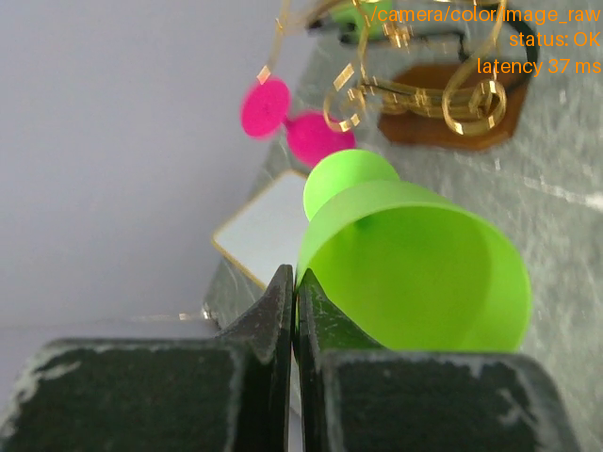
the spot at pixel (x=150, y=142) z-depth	634 millimeters
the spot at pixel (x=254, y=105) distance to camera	447 millimeters
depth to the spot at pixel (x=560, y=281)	452 millimeters
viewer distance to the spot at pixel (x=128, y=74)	565 millimeters
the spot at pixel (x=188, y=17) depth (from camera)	587 millimeters
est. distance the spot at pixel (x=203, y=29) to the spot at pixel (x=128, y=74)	149 millimeters
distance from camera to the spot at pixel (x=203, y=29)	612 millimeters
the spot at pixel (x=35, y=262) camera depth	589 millimeters
